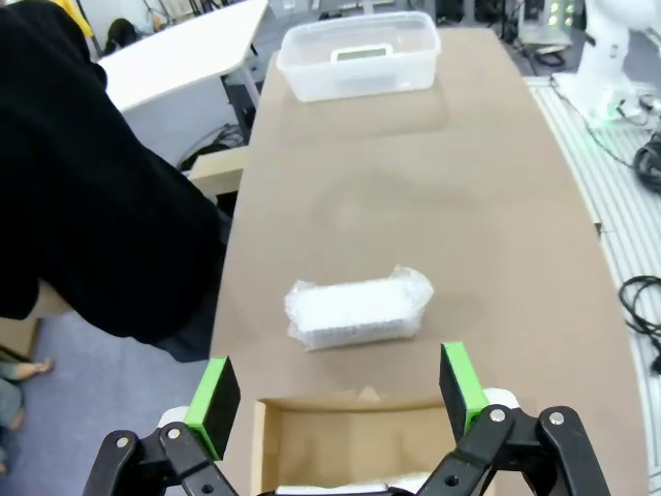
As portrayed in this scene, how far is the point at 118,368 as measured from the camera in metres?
1.591

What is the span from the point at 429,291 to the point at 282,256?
0.252 m

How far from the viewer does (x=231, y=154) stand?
1.772 meters

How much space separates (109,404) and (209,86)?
2.285m

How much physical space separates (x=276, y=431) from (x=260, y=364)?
0.344 feet

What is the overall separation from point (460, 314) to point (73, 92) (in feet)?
1.993

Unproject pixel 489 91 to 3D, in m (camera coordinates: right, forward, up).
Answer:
(0.319, 0.683, 0.336)

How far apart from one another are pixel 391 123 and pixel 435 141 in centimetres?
9.5

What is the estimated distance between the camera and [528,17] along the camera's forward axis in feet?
6.700

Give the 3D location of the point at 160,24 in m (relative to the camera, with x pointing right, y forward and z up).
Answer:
(-1.994, 3.408, 2.630)

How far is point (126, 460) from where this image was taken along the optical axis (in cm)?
8.0

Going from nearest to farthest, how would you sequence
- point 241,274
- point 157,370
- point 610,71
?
1. point 241,274
2. point 610,71
3. point 157,370

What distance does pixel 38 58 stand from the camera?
31.8cm

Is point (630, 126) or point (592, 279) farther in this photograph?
point (630, 126)

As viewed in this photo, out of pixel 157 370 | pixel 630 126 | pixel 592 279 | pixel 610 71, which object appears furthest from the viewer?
pixel 157 370

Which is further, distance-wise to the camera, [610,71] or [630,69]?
[630,69]

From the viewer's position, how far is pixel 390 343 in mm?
472

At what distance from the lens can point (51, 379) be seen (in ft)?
5.377

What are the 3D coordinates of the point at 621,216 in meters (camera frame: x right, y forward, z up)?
(0.600, 0.623, 0.079)

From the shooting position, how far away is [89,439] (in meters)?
1.425

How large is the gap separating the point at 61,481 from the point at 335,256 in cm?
201.8

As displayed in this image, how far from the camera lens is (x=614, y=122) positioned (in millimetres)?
735

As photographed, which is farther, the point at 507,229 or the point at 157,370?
the point at 157,370
